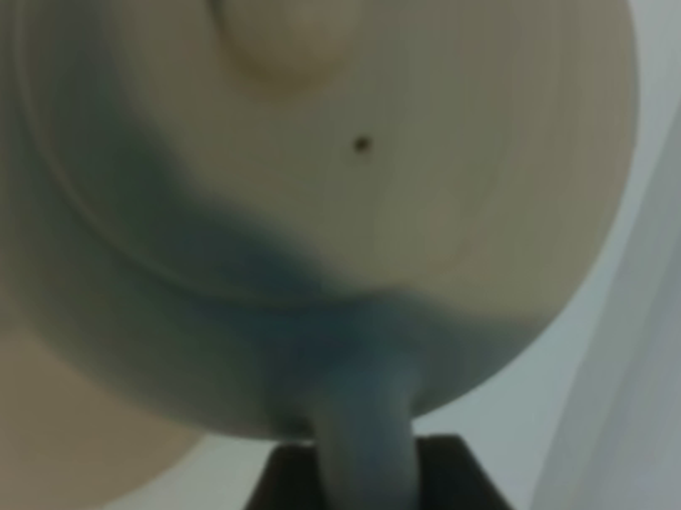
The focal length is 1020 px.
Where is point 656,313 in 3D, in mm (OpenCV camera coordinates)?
(158, 29, 518)

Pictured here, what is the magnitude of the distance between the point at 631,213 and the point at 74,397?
0.318 m

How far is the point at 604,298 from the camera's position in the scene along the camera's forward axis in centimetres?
49.9

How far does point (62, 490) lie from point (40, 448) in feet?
0.065

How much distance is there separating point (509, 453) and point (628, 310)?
0.096m

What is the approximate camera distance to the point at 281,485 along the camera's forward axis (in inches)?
4.07

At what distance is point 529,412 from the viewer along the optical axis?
1.604 ft

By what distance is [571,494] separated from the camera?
569 millimetres

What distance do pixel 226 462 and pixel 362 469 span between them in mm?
234

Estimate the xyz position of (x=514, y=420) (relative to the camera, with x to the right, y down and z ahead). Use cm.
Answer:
(8.1, 7.8, 48.3)

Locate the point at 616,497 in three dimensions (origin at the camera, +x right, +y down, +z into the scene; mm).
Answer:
(149, 131, 562)

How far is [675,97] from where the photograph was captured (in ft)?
1.530

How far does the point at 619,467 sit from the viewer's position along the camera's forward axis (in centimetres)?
55.6

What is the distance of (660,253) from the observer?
0.508m

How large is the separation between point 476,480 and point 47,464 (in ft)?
0.606

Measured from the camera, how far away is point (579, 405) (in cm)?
52.6

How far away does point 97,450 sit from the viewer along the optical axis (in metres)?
0.274
